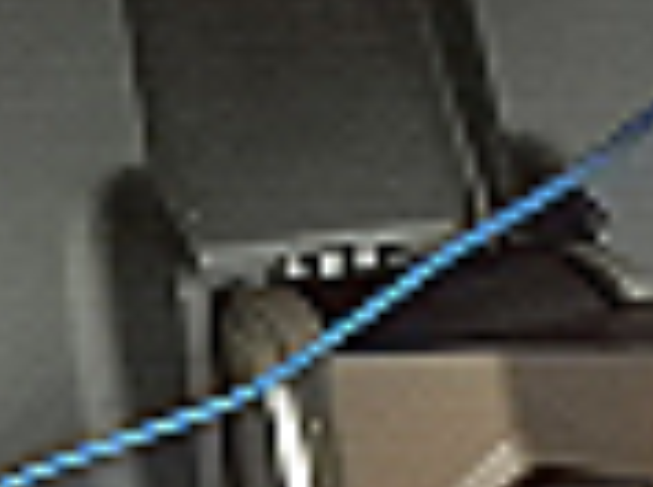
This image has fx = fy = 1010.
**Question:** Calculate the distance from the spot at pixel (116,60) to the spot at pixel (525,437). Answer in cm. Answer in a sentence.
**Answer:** The segment joining the spot at pixel (116,60) and the spot at pixel (525,437) has a length of 24.9 centimeters.

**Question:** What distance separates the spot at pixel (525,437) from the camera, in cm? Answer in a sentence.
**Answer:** The depth of the spot at pixel (525,437) is 27.6 centimeters.

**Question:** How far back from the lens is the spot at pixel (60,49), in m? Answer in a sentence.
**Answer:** The depth of the spot at pixel (60,49) is 0.425 meters.

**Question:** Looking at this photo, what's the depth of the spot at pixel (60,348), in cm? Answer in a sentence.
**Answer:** The distance from the camera to the spot at pixel (60,348) is 41.3 centimeters.

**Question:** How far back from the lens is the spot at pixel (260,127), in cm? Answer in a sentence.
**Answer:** Measured from the camera, the spot at pixel (260,127) is 48.8 centimeters away.

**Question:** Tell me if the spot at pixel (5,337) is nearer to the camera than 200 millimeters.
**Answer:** No.

